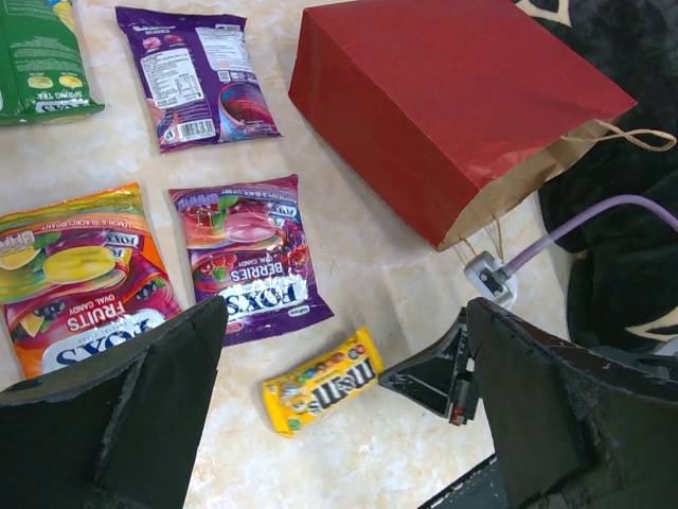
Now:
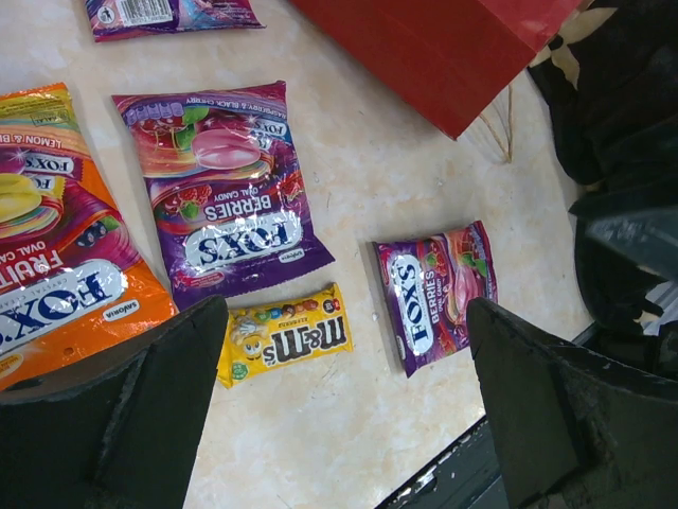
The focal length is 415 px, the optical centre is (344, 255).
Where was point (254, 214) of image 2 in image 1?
[269, 277]
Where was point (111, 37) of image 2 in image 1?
[172, 149]
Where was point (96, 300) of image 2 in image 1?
hidden
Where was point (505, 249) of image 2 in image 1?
hidden
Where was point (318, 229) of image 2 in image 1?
[321, 290]
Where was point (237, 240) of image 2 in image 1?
[255, 297]
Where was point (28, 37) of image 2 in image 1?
[116, 152]
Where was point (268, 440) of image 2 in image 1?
[273, 468]
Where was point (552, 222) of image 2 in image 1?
[542, 286]
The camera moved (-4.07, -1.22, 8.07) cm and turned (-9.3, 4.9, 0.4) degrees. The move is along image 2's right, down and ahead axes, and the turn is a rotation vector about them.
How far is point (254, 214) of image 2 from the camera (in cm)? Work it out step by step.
Match in image 1: (269, 277)
Lens distortion: small
Without the rotation = (269, 277) rotated by (9.3, -4.9, -0.4) degrees = (231, 210)
Disparity in x = 231 − 254 = -23 px
Pixels from centre = 231 − 344 = -113 px
Depth = (focal length × move right − pixels from centre × move ahead) / disparity = (415 × (-4.07) − (-113) × 8.07) / (-23) = (-1689.05 − (-911.91)) / (-23) = -777.14 / (-23) = 33.8 cm
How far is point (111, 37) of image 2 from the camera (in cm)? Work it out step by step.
Match in image 1: (172, 149)
Lens distortion: small
Without the rotation = (172, 149) rotated by (9.3, -4.9, -0.4) degrees = (116, 69)
Disparity in y = 69 − 37 = 32 px
Pixels from centre = 69 − 255 = -186 px
Depth = (focal length × move down − pixels from centre × move ahead) / disparity = (415 × (-1.22) − (-186) × 8.07) / 32 = (-506.3 − (-1501.02)) / 32 = 994.72 / 32 = 31.1 cm
